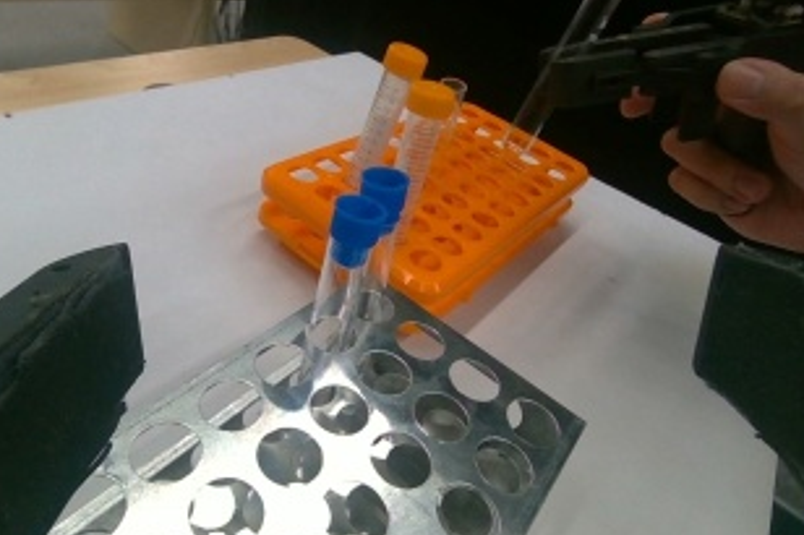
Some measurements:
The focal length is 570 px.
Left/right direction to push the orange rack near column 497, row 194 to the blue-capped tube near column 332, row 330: left.
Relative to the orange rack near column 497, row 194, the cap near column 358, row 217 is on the left in the image.
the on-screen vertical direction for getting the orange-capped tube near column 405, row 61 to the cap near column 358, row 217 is down
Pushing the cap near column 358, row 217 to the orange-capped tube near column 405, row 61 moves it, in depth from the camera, farther
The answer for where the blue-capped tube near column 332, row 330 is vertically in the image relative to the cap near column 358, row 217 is down.
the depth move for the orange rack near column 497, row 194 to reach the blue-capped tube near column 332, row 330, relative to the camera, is closer
